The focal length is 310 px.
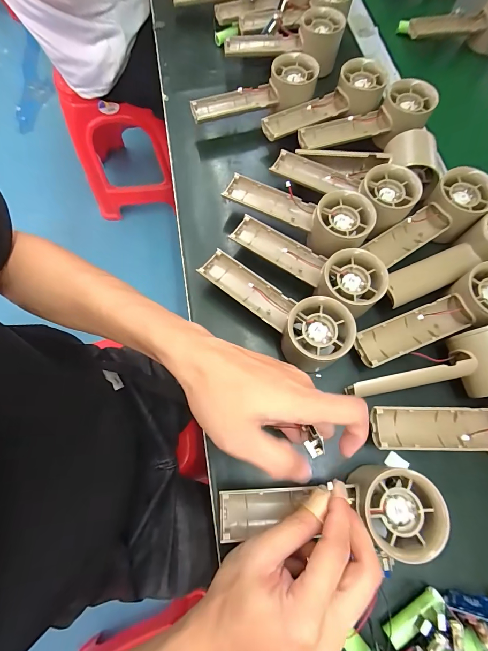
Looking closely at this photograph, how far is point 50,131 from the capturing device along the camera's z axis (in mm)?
1549

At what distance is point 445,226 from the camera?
326mm

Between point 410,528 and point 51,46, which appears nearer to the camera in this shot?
point 410,528

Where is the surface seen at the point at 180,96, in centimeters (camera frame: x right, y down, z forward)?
(-9.1, -32.5, 44.3)

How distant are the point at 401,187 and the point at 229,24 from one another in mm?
383

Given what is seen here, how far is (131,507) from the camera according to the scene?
39.8 cm

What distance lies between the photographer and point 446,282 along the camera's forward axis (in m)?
0.31

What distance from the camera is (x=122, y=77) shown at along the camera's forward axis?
0.78 metres

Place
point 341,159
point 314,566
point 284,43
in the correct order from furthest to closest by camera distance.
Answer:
point 284,43, point 341,159, point 314,566

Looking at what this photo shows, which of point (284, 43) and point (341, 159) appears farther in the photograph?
point (284, 43)

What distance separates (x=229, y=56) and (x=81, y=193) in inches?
63.88

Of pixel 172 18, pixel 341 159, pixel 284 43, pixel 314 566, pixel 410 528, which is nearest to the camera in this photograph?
pixel 314 566

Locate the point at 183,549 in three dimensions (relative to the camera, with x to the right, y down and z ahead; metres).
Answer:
(-0.081, 0.298, 0.416)

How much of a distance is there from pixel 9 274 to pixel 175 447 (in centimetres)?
36.1

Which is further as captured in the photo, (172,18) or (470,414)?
(172,18)

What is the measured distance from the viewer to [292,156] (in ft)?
1.19

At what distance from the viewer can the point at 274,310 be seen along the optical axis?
30.1 centimetres

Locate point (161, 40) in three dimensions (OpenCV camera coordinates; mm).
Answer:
(-129, -445, 489)

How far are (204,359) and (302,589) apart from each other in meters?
0.14

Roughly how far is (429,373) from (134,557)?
0.41m

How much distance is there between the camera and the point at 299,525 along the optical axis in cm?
20.3

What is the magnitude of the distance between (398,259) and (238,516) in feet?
0.90

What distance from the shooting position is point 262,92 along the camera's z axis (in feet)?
1.30
